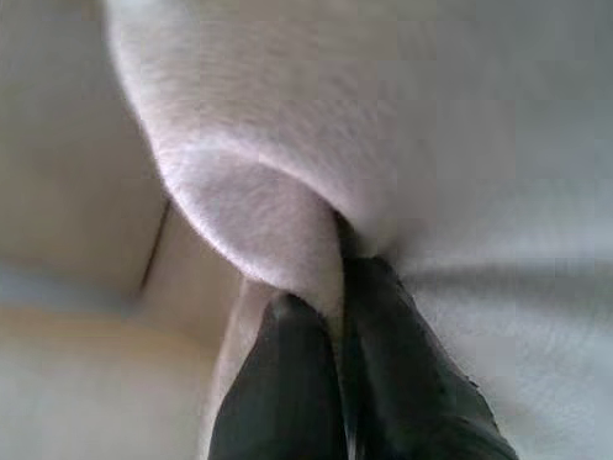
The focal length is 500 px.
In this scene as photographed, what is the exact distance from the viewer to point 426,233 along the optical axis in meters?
0.084

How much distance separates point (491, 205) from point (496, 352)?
0.123 ft

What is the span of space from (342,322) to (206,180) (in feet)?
0.095

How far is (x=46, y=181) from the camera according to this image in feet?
2.866

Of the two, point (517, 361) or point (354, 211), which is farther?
point (517, 361)

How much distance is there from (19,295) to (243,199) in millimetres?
1029

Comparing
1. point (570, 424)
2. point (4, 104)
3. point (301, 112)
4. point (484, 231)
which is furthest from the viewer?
point (4, 104)

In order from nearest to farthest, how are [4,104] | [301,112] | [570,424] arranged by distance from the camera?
[301,112], [570,424], [4,104]

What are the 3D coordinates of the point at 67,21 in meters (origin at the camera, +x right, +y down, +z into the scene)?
(-0.428, -0.373, 0.871)

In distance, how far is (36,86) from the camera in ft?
2.811

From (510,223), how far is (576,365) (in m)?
0.041

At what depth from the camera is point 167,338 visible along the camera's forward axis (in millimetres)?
771

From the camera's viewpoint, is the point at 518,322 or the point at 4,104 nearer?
the point at 518,322

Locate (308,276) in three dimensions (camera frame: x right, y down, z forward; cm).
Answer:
(0.0, 0.7, 7.3)

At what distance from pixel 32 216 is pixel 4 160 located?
0.107 m

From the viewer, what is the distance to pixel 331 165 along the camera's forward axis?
0.232ft

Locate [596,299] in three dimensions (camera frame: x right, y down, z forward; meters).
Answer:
(0.055, 0.013, 0.097)

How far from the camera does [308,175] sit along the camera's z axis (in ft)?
0.232

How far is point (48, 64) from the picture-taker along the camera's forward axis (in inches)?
33.98

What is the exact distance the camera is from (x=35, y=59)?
2.802 ft

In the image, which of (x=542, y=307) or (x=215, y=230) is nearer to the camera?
(x=215, y=230)

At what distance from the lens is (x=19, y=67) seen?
84.5cm

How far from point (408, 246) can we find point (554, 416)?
0.199 feet
